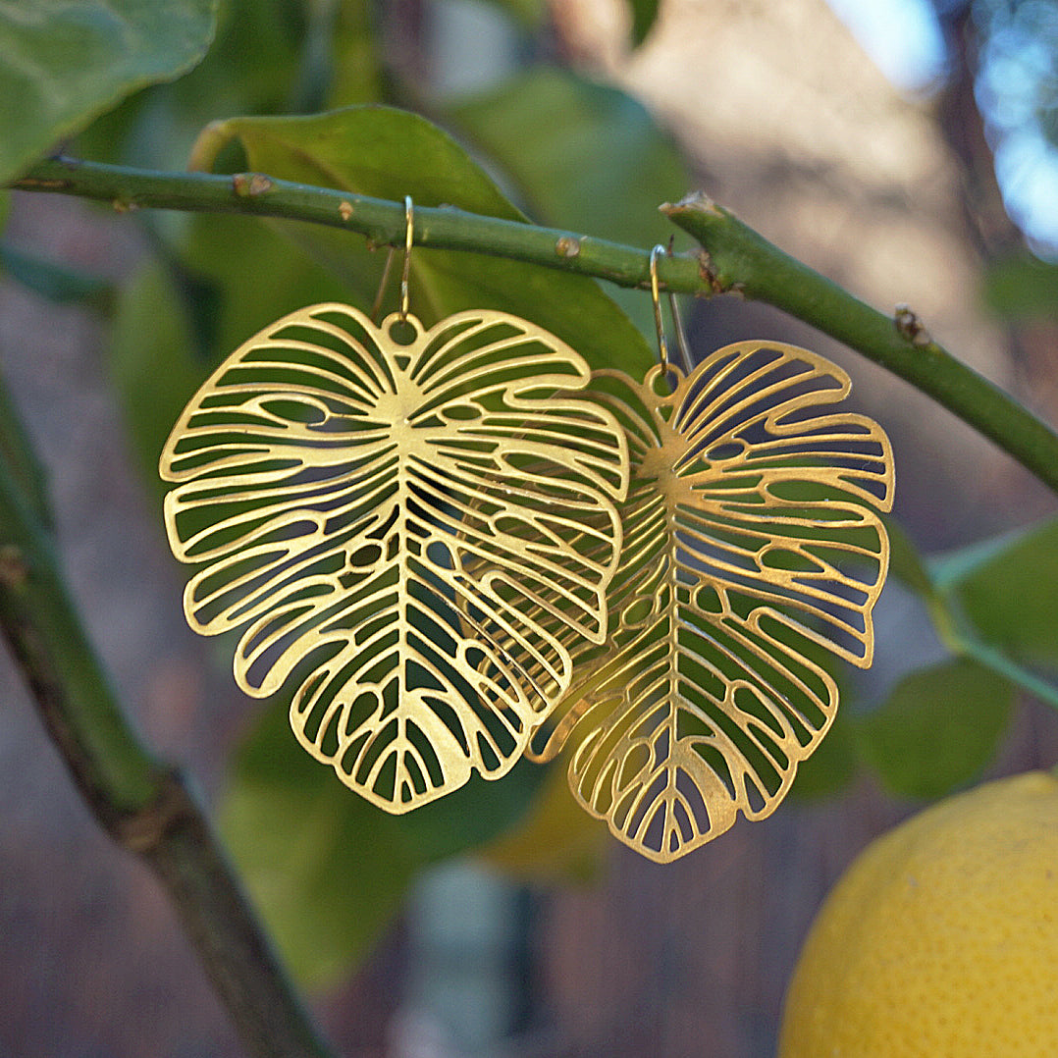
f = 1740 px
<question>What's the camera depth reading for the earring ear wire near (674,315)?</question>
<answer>6.8 inches</answer>
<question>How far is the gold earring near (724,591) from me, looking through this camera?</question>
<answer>6.7 inches</answer>
